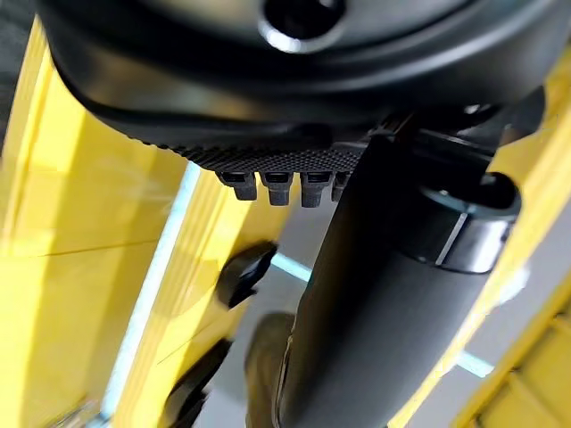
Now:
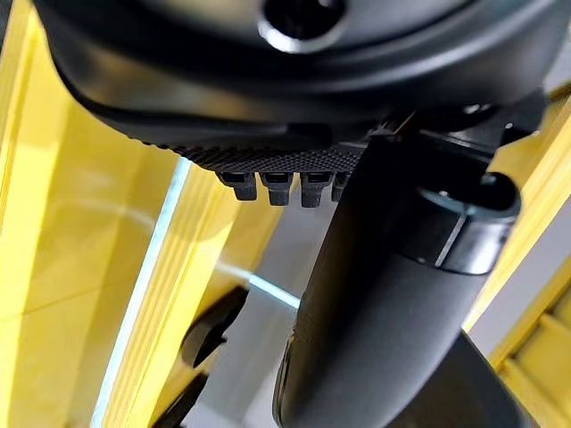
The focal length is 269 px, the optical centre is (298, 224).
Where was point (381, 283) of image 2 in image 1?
on the gripper
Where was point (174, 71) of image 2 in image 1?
on the gripper
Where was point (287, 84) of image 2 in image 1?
on the gripper
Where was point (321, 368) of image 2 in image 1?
on the gripper
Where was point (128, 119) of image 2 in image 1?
on the gripper
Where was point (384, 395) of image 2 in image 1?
on the gripper
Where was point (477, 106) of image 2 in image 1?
on the gripper
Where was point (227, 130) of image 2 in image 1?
on the gripper
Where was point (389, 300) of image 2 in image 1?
on the gripper
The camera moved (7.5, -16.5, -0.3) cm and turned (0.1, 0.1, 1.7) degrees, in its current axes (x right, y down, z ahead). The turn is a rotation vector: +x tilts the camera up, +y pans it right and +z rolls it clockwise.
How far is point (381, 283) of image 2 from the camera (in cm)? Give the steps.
Match in image 1: it moves with the camera, so can't triangulate
Depth ≈ 5.5 cm
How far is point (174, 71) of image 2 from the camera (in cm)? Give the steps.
Match in image 1: it moves with the camera, so can't triangulate
Depth ≈ 4.5 cm
